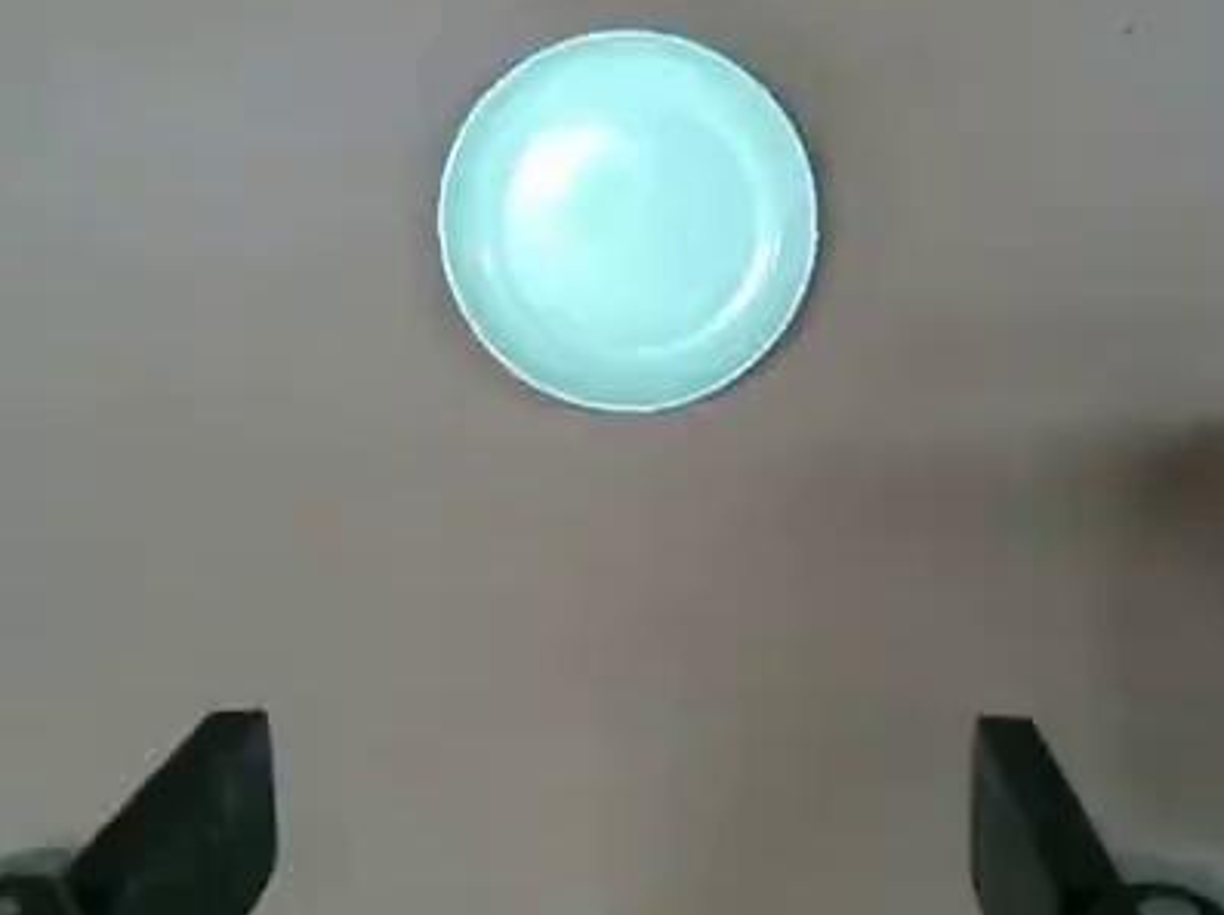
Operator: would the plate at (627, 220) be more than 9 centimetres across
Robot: yes
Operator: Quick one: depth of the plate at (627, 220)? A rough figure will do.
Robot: It's 65 centimetres away.
